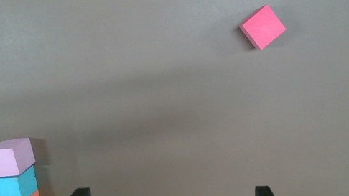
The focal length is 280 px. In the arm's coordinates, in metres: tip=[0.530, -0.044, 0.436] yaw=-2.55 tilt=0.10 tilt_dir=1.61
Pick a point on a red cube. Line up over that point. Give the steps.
Red cube: at (263, 27)
Going straight down, the gripper lands at: (196, 76)
Offset right in the picture ≈ 0.127 m
Offset up in the picture ≈ 0.101 m
Picture right, in the arm's axes = (cos(yaw), sin(yaw)) = (cos(-2.55), sin(-2.55)) = (-0.830, -0.558)
Picture up, in the arm's axes = (-sin(yaw), cos(yaw)) = (0.558, -0.830)
Move = offset right · picture right + offset up · picture up = 0.127 · (-0.830, -0.558) + 0.101 · (0.558, -0.830) = (-0.049, -0.155) m
Target = tip + move = (0.530, -0.044) + (-0.049, -0.155) = (0.481, -0.199) m
Length of the move = √((-0.049)² + (-0.155)²) = 0.163 m
Already lined up (within 0.02 m)? 0.163 ≥ 0.02, so no
